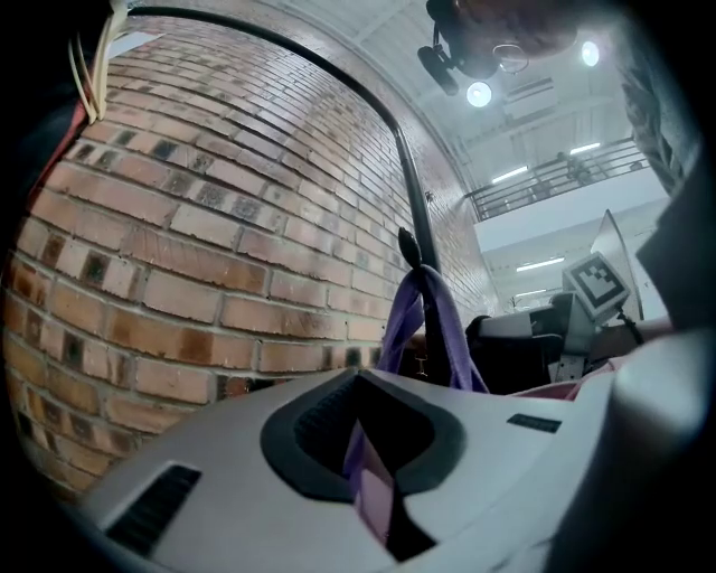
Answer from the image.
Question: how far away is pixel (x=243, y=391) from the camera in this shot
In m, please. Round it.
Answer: approx. 0.21 m

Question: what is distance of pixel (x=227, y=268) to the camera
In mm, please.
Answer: approx. 231 mm

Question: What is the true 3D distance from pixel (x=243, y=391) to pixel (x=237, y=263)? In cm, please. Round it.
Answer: approx. 21 cm

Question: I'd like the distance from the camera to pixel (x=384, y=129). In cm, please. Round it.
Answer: approx. 84 cm

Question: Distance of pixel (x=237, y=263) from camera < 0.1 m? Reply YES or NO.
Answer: NO

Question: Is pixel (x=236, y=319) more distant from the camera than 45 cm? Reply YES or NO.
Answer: NO

